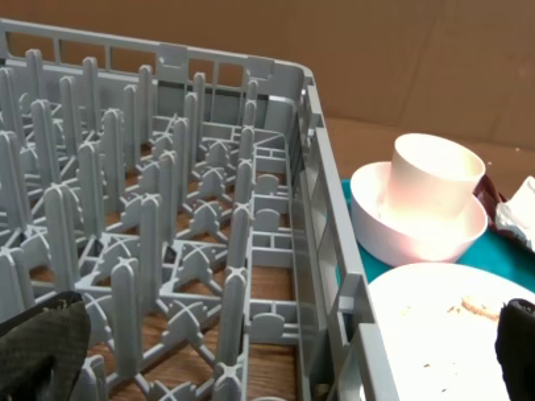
In this image, the plate seen at x=439, y=337 sits on the gripper's right.
Out of the teal tray seen at x=494, y=256 and the white cup seen at x=435, y=176, the TCP is closer to the white cup.
The fingertips would come level with the plate seen at x=439, y=337 after a forward move of 143 mm.
